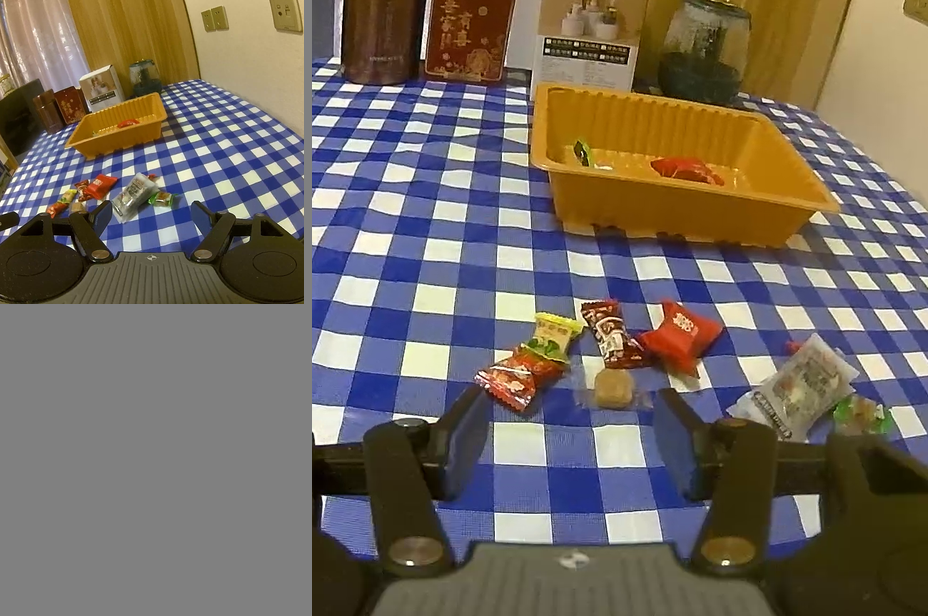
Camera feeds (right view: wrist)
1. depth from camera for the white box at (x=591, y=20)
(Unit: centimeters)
About 58.8 cm.
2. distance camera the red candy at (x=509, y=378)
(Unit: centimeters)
About 28.7 cm.
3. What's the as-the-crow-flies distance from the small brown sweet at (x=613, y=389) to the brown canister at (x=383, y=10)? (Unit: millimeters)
About 550 mm.
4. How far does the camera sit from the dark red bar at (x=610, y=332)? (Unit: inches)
About 13.3 in.
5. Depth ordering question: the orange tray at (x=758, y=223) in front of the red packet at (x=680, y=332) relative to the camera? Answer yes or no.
No.
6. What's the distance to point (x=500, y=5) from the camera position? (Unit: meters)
About 0.583 m.
